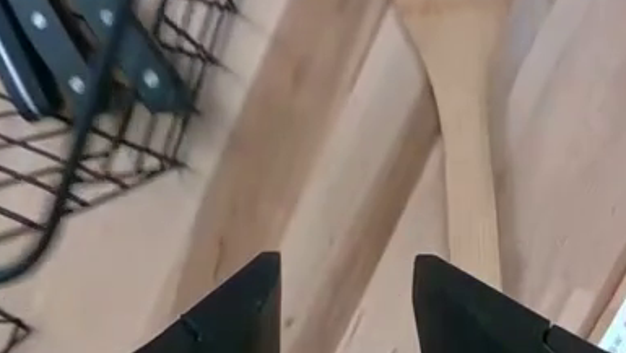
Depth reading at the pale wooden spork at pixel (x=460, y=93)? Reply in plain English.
It's roughly 231 mm from the lens.
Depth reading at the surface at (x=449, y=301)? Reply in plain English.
It's roughly 83 mm from the lens.
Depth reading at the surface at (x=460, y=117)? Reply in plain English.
It's roughly 231 mm from the lens.
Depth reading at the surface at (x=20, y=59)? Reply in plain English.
It's roughly 238 mm from the lens.
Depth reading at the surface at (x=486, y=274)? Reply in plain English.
It's roughly 229 mm from the lens.
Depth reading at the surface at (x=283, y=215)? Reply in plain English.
It's roughly 244 mm from the lens.
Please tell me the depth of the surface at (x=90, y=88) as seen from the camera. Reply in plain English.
Roughly 234 mm from the viewpoint.
